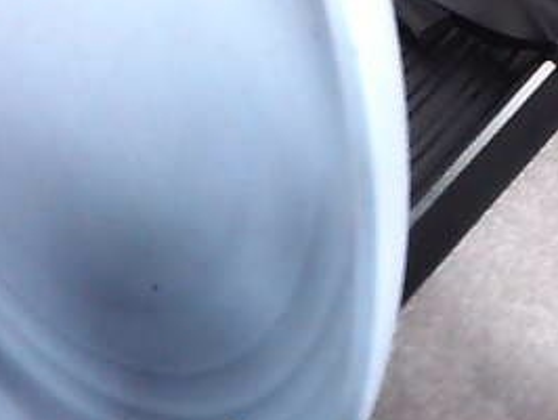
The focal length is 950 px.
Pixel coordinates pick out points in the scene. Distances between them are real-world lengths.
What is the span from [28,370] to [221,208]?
0.189 feet

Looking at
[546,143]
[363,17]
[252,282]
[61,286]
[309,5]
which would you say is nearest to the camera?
[363,17]

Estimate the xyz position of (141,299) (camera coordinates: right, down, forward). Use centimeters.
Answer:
(-2.2, 1.5, 16.0)

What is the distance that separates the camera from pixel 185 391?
0.519ft

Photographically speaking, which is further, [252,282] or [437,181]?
[437,181]

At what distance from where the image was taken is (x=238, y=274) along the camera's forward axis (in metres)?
0.144

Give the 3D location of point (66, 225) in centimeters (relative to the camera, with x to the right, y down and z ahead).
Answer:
(-3.5, 0.3, 16.5)

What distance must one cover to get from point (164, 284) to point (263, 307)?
2.0 cm

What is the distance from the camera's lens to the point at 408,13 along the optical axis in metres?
0.250

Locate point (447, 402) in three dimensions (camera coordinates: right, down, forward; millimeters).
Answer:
(38, 44, 213)

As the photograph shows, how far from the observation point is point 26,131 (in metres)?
0.163

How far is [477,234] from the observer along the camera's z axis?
23.1 cm

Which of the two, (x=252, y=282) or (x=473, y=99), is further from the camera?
(x=473, y=99)

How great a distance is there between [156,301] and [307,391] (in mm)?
36

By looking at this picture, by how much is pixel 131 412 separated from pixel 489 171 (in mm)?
105

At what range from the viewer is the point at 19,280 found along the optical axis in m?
0.176

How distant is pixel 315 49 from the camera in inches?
4.79

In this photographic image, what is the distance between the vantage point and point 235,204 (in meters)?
0.140

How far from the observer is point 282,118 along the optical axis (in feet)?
0.422

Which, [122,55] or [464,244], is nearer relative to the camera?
[122,55]

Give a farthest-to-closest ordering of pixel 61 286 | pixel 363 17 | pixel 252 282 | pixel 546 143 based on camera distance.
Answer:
pixel 546 143 > pixel 61 286 > pixel 252 282 > pixel 363 17

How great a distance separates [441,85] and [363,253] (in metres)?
0.141
